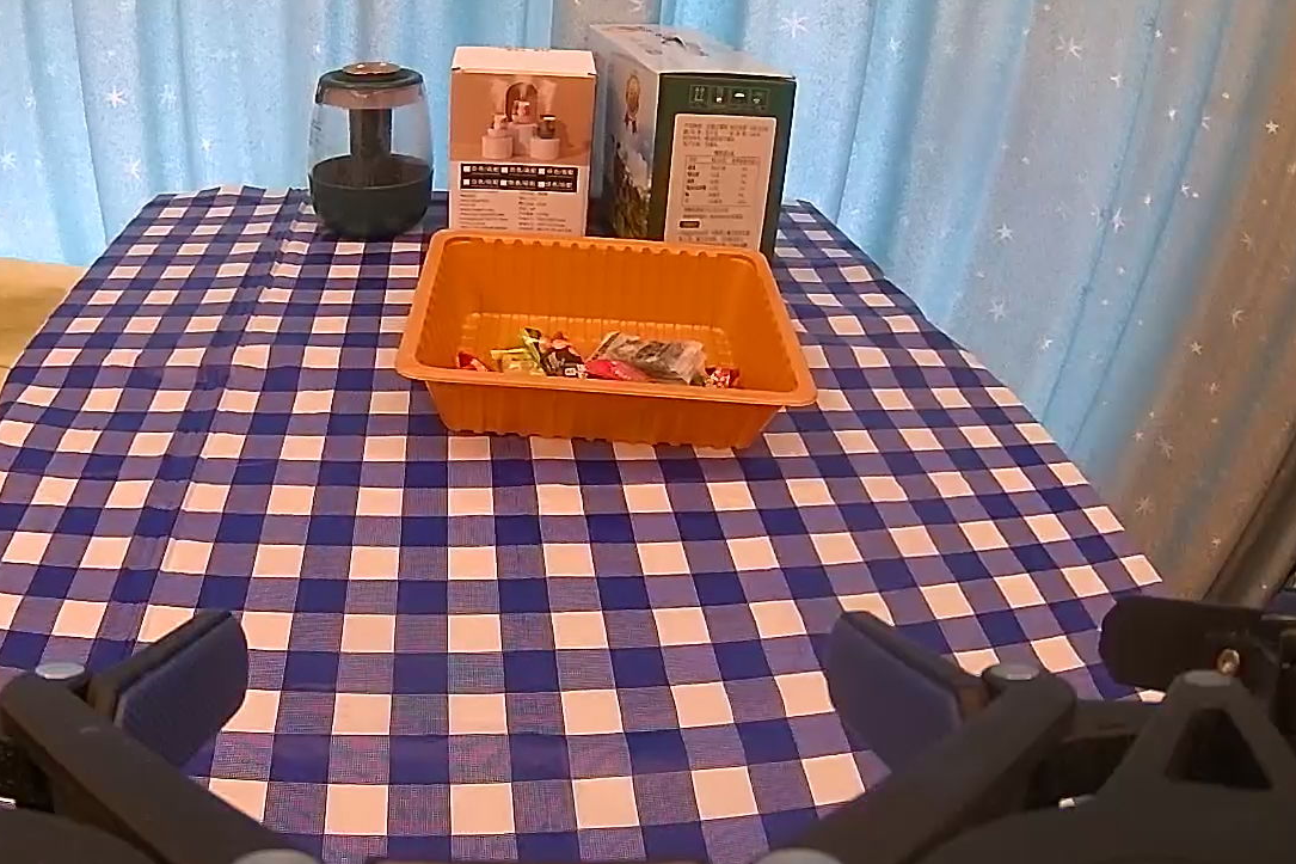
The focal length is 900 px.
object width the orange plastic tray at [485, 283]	274 millimetres
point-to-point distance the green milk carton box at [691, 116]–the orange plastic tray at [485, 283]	226 millimetres
